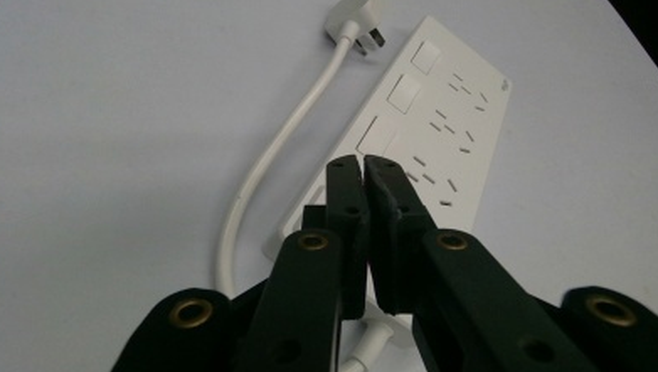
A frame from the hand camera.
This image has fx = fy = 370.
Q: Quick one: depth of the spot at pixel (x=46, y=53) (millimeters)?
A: ~169 millimeters
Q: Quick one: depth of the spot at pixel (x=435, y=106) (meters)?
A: ~0.225 meters
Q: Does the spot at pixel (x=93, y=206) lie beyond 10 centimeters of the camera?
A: yep
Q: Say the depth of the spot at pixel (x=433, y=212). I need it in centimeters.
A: ~18.9 centimeters
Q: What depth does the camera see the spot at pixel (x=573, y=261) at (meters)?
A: ~0.254 meters
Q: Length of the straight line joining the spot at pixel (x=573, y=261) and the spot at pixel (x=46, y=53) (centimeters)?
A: ~33.5 centimeters
